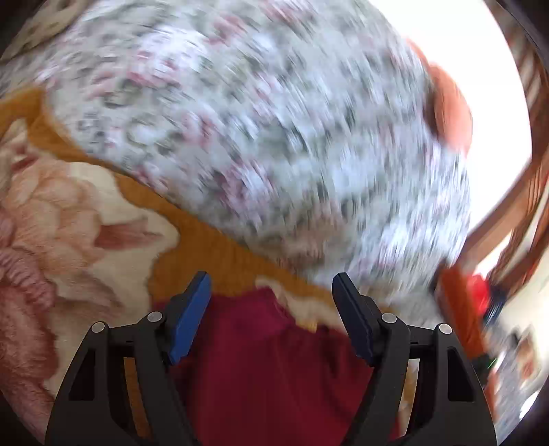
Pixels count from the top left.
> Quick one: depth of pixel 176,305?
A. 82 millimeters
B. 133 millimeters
A
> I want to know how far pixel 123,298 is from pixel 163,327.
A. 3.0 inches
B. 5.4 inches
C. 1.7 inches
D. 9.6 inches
B
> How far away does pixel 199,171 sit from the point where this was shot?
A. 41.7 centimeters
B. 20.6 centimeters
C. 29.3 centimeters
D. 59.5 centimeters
C
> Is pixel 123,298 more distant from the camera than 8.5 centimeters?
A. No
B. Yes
B
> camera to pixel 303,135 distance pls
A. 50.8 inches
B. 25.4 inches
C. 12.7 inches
C
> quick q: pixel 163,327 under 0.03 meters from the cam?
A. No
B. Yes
A
